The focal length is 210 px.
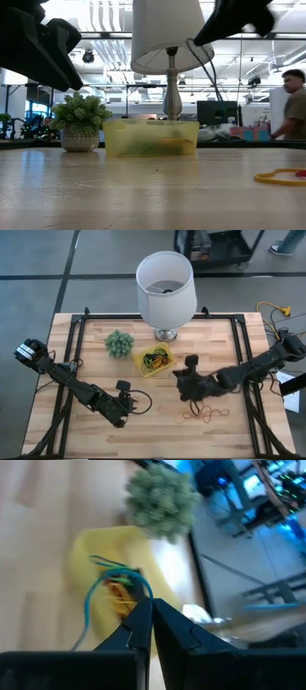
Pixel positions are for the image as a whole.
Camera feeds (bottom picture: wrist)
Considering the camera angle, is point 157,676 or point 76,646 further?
point 157,676

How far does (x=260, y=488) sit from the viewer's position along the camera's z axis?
3319mm

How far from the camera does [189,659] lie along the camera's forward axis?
6.2cm

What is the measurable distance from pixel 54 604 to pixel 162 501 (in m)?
0.226

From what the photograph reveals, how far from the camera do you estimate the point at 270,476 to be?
3213 millimetres

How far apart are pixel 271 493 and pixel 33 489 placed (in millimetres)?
3476

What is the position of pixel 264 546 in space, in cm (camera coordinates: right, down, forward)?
(229.9, -58.7, 446.6)

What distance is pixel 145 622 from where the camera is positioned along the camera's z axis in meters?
0.077

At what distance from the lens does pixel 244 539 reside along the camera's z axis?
13.604ft

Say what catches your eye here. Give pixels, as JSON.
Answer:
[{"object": "thin green band", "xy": [87, 606]}]

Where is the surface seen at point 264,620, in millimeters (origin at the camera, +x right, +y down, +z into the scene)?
(166, 69, 325)

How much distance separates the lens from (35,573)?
0.261m

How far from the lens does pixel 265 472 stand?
3.154 meters

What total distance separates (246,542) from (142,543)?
13.864 feet

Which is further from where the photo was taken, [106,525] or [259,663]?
[106,525]

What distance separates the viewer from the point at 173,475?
36.3 cm

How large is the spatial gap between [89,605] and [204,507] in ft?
11.132

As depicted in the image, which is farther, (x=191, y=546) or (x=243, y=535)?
(x=243, y=535)
